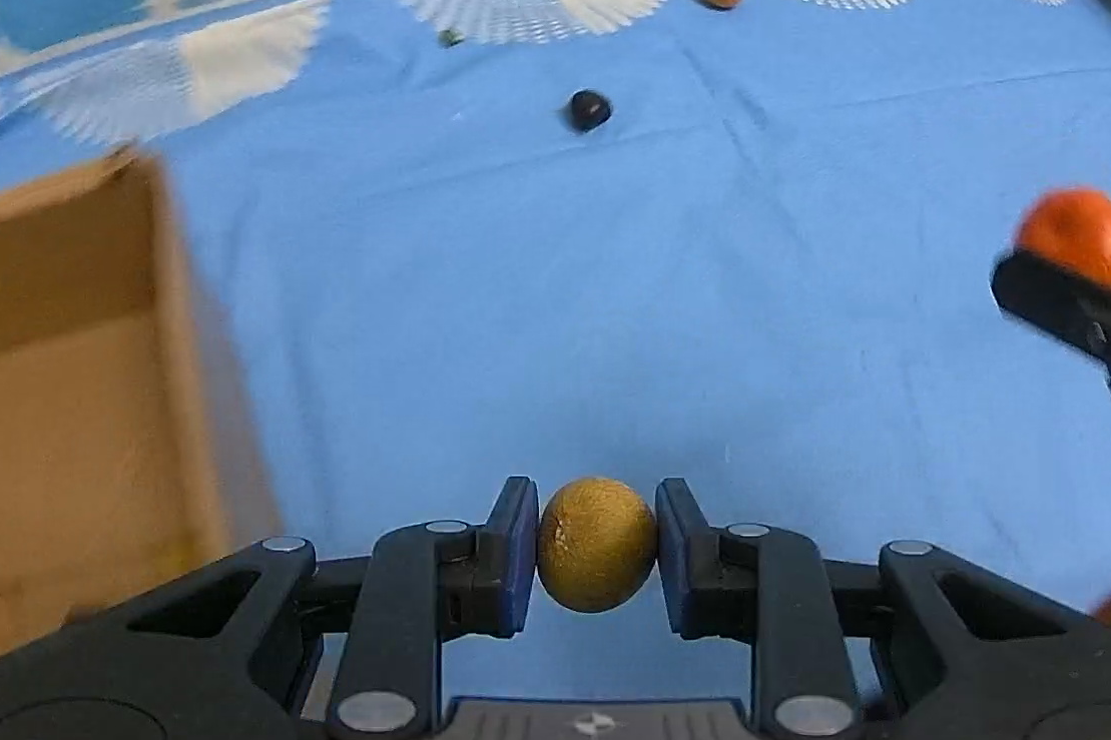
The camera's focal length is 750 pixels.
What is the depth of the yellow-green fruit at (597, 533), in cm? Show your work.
Real size ≈ 2.5 cm
Endpoints: (593, 612), (600, 477)
Size in the image = √((600 − 593)² + (612 − 477)²) = 135 px
Depth = focal length × real size ÷ size in the image = 750 × 2.5 ÷ 135 = 13.9 cm
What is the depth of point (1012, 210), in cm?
49.5
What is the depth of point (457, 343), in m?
0.382
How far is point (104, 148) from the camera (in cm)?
42.8
